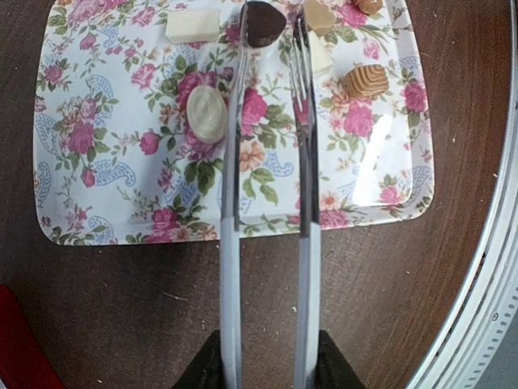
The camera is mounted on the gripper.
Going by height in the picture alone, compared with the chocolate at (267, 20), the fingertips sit lower.
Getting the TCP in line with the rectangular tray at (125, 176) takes 9.9 cm left and 3.3 cm up.
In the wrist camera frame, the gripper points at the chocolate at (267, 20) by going up.
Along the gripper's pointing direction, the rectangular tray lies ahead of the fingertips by 9.8 cm.
